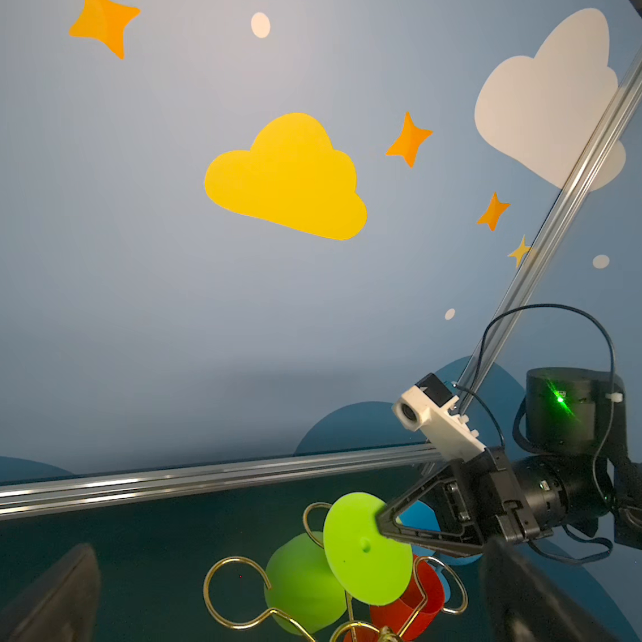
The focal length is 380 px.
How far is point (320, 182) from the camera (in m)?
0.52
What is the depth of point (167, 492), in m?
0.61
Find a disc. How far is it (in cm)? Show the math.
Pixel: (370, 560)
Edges: (332, 570), (386, 537)
Apparent span = √((386 - 332)² + (570 - 537)²) = 63 px
Real span ≈ 5.0 cm
Distance = focal length × real span / apparent span = 380 × 5.0 / 63 = 30.2 cm
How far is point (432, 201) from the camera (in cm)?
62.7
